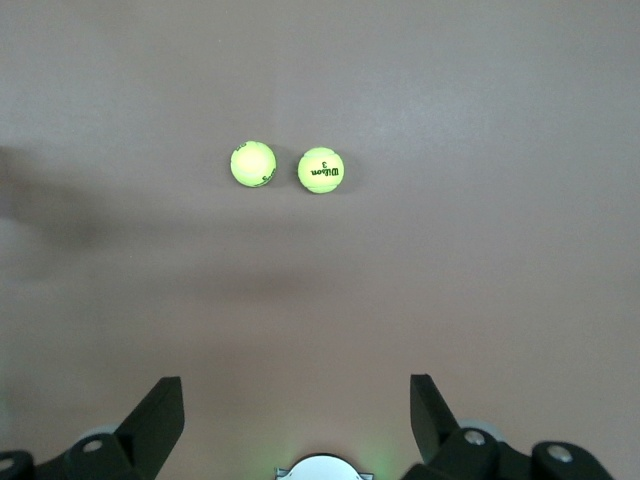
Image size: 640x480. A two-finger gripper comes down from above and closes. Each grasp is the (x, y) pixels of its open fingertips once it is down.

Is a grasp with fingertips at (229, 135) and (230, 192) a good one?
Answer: No

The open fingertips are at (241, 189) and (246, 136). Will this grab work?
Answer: Yes

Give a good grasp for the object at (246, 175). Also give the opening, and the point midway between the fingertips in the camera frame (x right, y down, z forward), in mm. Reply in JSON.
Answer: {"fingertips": [[253, 136], [256, 192]], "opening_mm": 84, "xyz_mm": [-102, -116, 587]}

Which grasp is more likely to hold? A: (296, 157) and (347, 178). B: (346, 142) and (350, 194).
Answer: A

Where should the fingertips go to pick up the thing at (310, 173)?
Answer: [[311, 142], [331, 197]]

